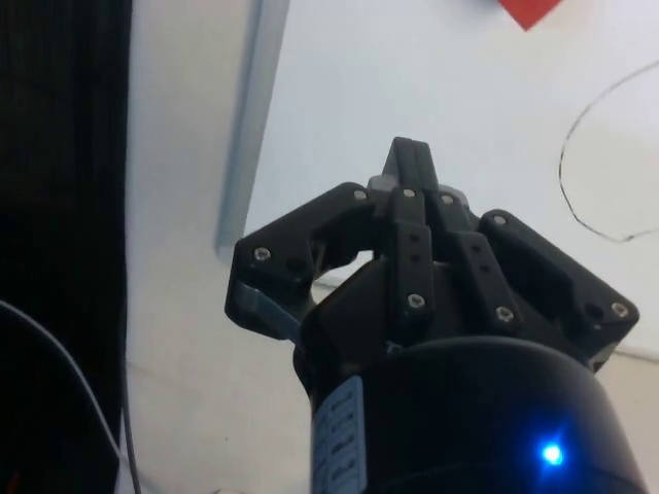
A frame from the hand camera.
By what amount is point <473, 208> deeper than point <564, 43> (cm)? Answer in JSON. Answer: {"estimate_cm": 9}
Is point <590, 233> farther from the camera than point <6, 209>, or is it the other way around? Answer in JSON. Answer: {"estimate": "point <6, 209>"}
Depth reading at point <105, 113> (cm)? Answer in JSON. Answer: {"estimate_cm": 127}
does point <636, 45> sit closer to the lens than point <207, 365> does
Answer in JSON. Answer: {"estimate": true}
